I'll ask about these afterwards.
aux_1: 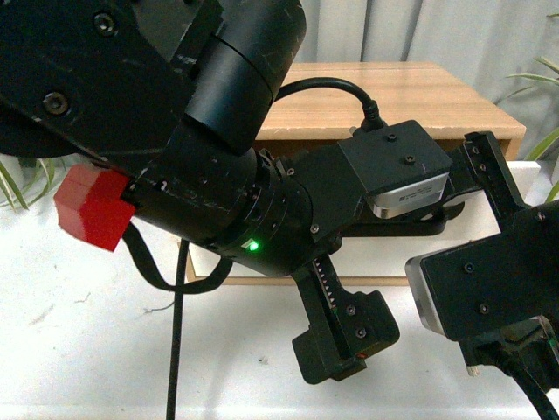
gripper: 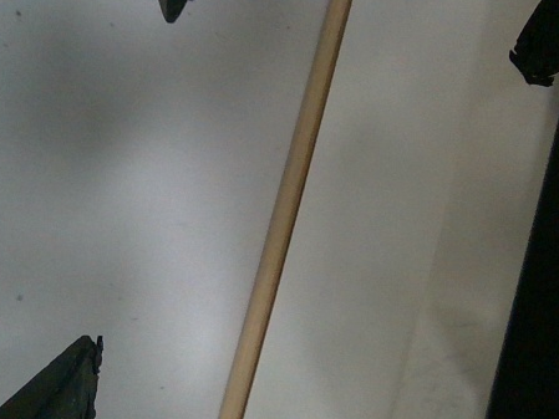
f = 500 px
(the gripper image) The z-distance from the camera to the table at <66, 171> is 192 mm.
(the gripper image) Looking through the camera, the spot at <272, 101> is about 254 mm away.
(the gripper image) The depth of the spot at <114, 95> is 202 mm.
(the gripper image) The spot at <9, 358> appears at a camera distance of 182 mm.
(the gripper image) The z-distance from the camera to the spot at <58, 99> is 189 mm.
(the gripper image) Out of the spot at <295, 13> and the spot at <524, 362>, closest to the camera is the spot at <524, 362>.
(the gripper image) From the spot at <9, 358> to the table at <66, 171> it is 76 mm.
